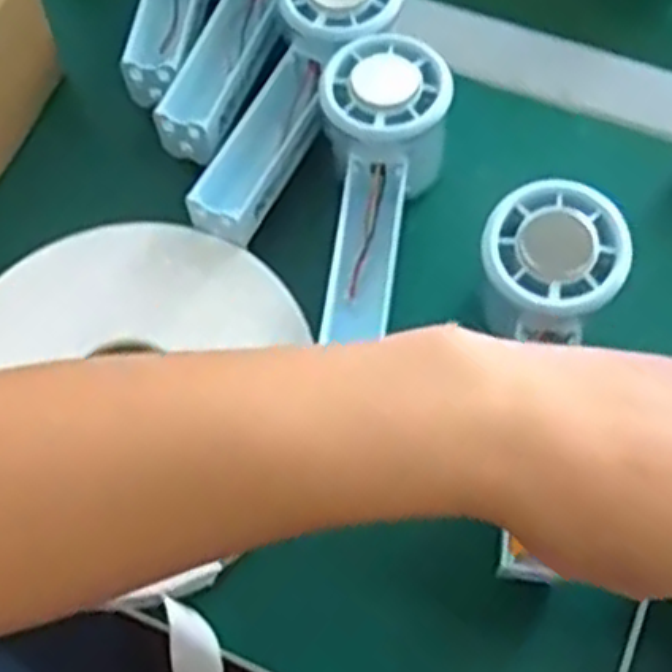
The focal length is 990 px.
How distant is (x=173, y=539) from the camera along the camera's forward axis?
288 mm

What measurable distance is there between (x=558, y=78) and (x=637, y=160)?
0.067 metres

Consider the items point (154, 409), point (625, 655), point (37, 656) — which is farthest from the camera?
point (37, 656)

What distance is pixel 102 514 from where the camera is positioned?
10.90 inches

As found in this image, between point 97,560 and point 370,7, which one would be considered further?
point 370,7

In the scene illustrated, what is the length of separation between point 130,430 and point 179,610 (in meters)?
0.135

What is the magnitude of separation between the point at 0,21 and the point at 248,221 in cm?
13.9

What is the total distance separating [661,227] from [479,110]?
101 mm

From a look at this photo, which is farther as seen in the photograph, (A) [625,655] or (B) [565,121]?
(B) [565,121]

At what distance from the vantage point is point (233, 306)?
439 mm

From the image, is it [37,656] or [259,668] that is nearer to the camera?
[259,668]

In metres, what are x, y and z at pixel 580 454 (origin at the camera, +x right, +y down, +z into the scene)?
(0.071, 0.034, 0.289)

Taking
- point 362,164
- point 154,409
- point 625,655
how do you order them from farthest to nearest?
point 362,164
point 625,655
point 154,409

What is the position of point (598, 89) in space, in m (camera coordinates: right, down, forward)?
(0.133, -0.125, 0.492)

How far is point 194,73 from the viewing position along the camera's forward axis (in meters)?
0.467

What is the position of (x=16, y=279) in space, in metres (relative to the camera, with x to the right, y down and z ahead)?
(-0.140, -0.025, 0.443)

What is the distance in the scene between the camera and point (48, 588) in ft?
0.943

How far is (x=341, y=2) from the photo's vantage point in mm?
446

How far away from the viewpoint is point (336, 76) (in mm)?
428

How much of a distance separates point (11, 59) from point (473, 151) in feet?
0.696

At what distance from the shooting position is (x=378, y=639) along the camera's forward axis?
395 millimetres

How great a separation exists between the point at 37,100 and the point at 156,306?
122 millimetres

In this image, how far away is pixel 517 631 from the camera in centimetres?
38.8
